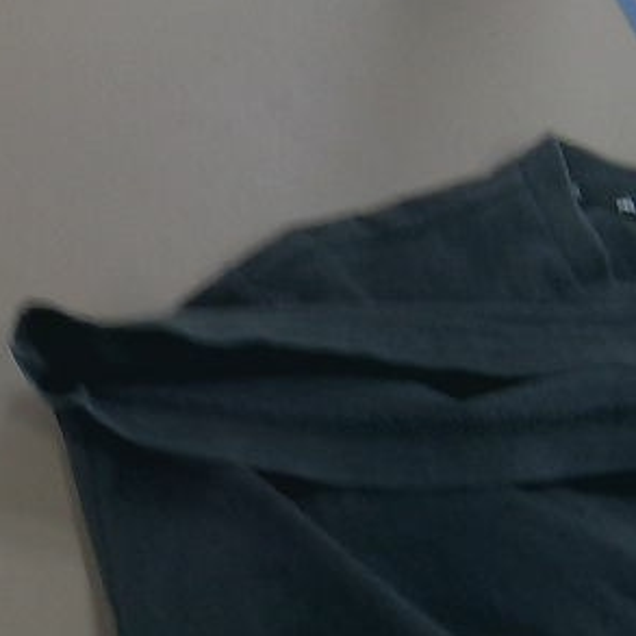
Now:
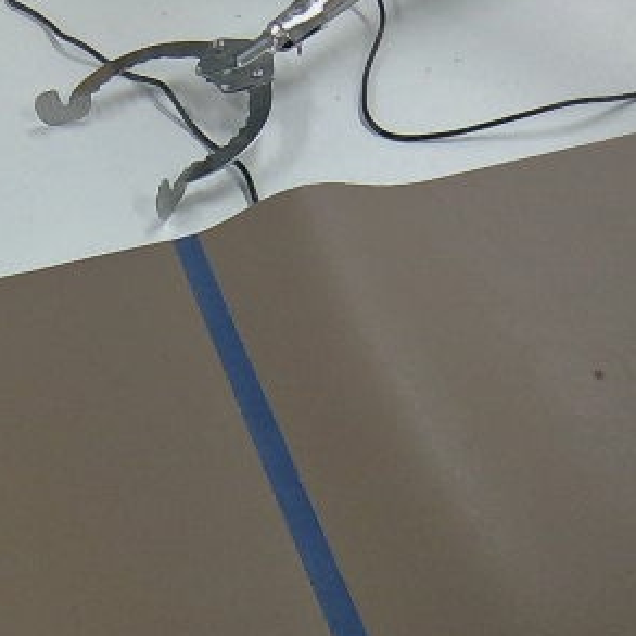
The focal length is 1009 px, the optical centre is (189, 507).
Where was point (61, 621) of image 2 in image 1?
out of view
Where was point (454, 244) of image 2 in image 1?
out of view
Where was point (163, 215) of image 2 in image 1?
out of view
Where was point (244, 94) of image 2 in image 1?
out of view
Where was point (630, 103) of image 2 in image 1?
out of view
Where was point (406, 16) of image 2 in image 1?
out of view
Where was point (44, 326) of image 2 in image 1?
out of view
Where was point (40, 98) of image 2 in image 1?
out of view
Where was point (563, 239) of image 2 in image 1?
out of view
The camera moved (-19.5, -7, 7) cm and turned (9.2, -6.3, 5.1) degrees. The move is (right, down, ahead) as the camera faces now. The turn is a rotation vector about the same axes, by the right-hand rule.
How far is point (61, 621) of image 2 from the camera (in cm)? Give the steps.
Same point in image 1: out of view, so can't triangulate
Depth ≈ 31.4 cm
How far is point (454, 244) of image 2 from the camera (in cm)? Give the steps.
Same point in image 1: out of view, so can't triangulate
Depth ≈ 39.8 cm
